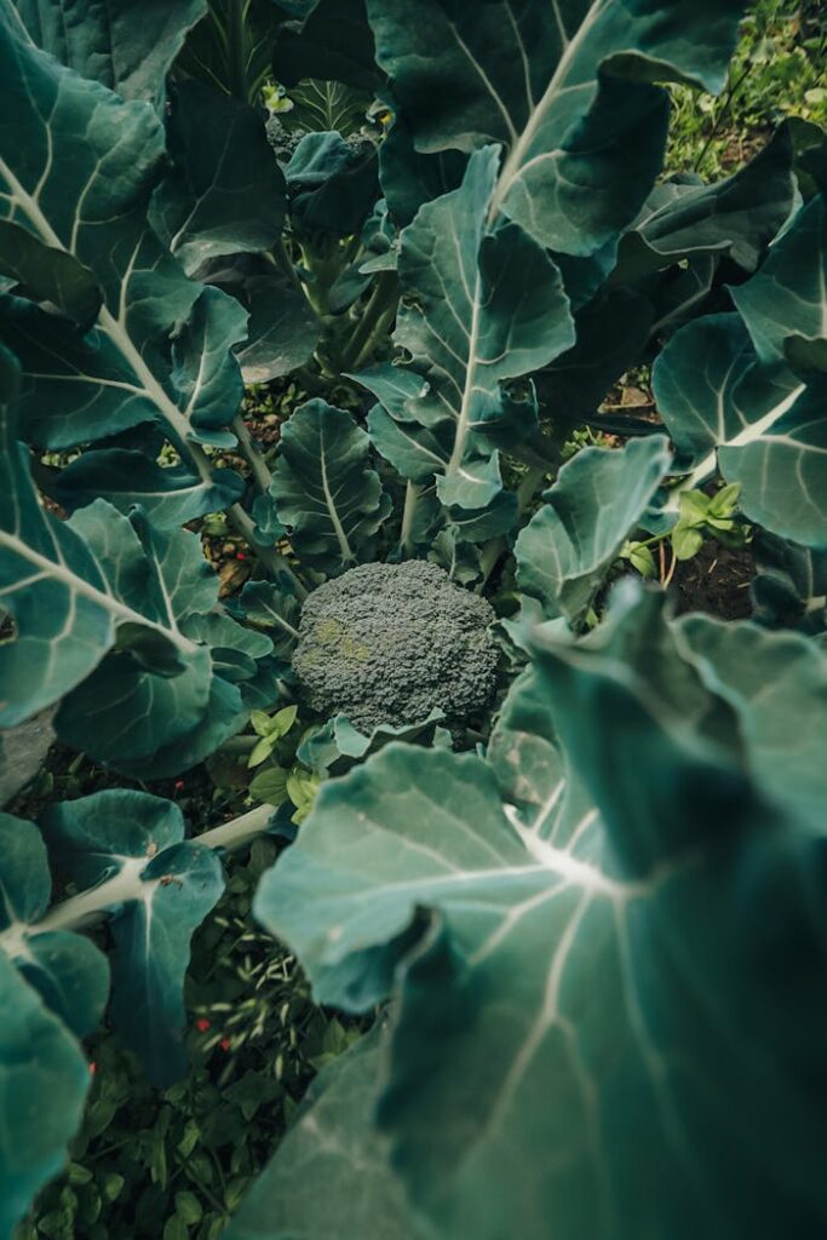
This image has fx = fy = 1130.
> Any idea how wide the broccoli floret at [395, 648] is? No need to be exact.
~15 cm.
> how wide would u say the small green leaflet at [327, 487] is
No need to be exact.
~8 cm.
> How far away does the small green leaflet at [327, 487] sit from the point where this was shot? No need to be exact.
~86 cm.
